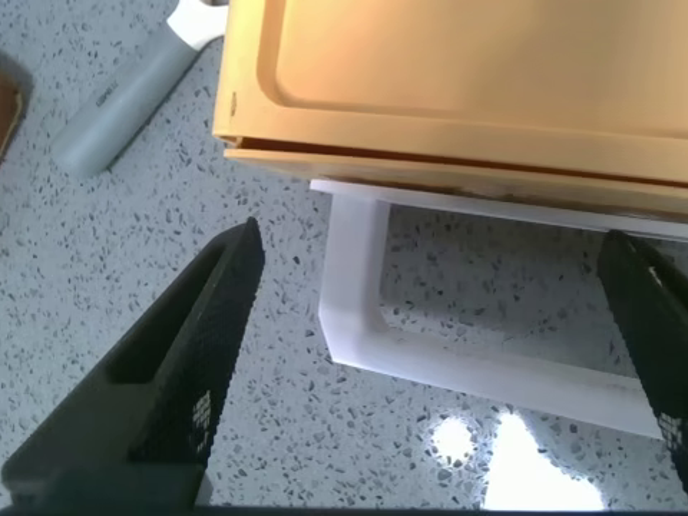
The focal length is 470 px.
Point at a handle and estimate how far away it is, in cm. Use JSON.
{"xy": [109, 119], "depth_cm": 20.5}
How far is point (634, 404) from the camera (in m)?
0.122
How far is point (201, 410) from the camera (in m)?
0.082
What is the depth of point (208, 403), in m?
0.085
